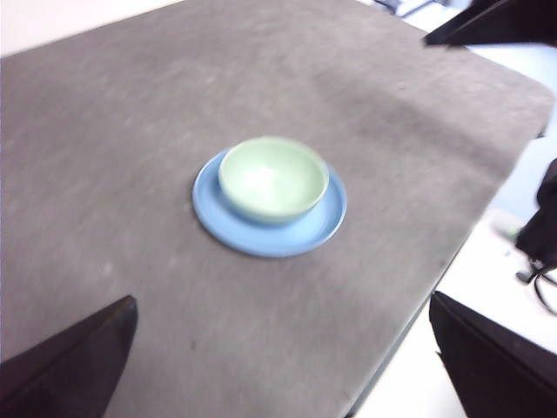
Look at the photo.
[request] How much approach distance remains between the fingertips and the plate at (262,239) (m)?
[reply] 0.34 metres
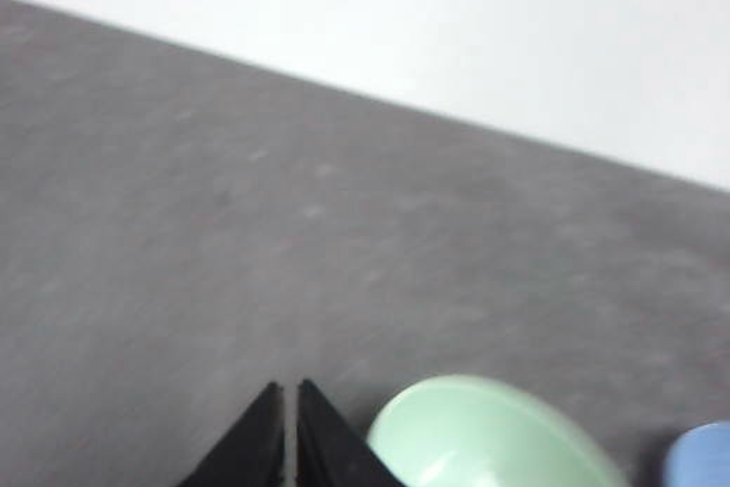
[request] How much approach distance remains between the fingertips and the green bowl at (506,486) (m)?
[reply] 0.18 metres
